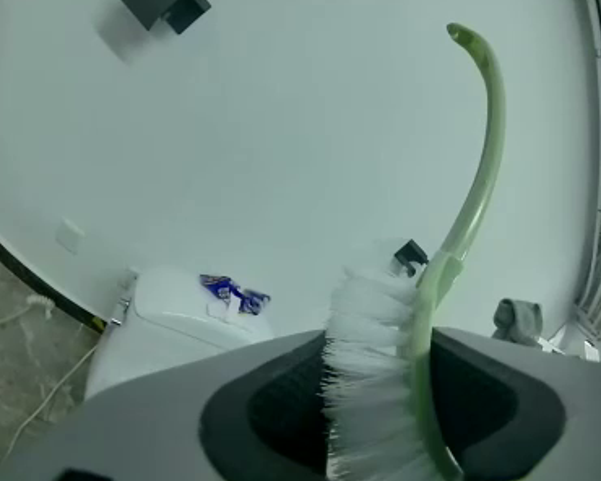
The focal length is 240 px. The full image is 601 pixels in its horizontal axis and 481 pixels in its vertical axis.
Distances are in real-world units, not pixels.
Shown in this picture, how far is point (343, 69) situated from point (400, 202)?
1.574 ft

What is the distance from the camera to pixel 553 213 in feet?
3.349

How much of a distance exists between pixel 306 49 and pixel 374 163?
1.258ft

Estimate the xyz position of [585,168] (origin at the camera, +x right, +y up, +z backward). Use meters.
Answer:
(1.824, 0.441, -0.867)

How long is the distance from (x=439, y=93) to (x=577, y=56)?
0.954 metres

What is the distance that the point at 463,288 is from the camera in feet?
3.827

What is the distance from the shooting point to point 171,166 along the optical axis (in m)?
0.642

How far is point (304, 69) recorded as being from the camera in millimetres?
552

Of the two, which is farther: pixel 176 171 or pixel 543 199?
pixel 543 199

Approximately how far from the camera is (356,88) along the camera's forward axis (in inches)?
23.24

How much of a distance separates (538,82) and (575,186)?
95.9 centimetres

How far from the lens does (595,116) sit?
664 mm

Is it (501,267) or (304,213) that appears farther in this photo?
(501,267)

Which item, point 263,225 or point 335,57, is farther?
point 263,225

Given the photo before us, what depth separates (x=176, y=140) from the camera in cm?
60.9

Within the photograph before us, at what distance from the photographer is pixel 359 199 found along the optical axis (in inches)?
30.63

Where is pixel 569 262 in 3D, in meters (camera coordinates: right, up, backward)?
(2.466, -0.303, -1.443)
